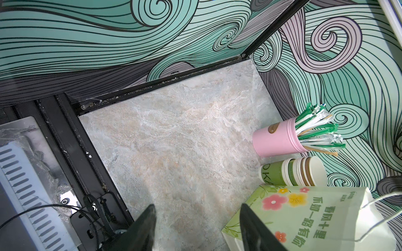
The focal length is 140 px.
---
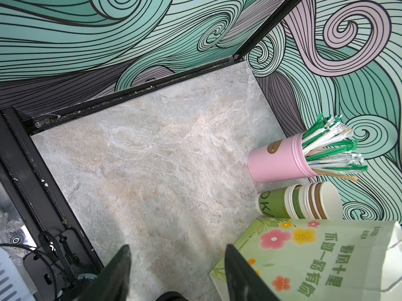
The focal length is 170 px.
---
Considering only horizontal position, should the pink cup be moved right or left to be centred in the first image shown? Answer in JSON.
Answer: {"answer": "left"}
